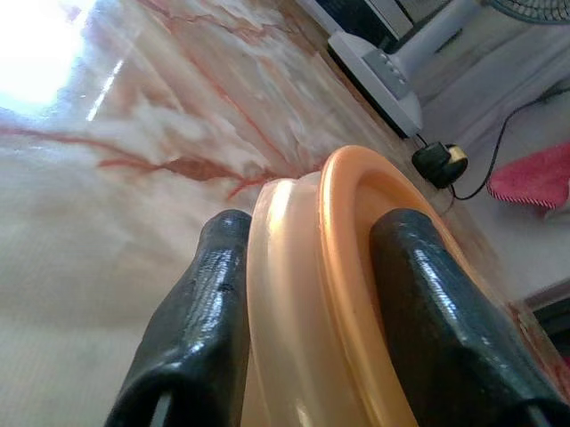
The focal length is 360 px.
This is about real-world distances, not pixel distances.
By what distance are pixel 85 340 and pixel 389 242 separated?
0.082 metres

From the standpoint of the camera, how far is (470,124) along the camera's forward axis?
2.562 feet

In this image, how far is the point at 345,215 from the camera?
0.264 feet

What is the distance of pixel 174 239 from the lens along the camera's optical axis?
13.4 centimetres

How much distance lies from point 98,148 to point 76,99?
0.95 inches

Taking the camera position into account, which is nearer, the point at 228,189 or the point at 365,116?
the point at 228,189

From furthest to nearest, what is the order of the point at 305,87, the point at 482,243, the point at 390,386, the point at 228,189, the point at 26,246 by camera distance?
the point at 482,243
the point at 305,87
the point at 228,189
the point at 26,246
the point at 390,386

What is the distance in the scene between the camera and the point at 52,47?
0.146 meters

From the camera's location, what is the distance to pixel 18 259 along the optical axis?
92mm

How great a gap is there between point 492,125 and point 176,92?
0.777 meters

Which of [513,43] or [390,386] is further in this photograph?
[513,43]

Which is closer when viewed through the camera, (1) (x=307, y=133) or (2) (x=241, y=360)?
(2) (x=241, y=360)

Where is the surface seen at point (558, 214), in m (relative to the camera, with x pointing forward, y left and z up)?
(0.649, -0.498, 0.000)

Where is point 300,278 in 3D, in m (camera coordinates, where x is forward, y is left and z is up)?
(0.070, -0.003, -0.013)

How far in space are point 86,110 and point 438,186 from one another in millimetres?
569

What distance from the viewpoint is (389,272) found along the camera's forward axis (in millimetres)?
80

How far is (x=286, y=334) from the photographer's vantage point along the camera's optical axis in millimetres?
66

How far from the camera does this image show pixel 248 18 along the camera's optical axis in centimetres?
38.6

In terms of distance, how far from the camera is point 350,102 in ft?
1.641

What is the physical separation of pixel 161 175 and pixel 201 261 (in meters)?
0.083

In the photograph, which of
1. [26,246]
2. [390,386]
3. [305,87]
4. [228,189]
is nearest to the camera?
[390,386]

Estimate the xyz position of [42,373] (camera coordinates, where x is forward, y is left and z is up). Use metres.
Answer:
(0.082, 0.056, -0.037)

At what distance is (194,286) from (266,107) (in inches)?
8.86
